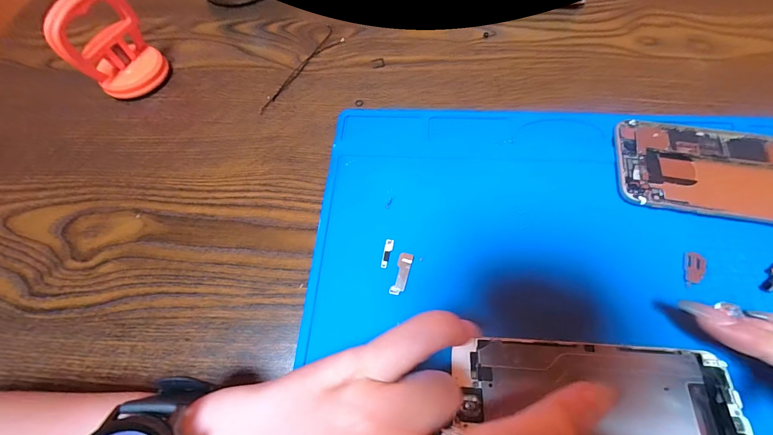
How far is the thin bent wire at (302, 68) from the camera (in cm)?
27.8
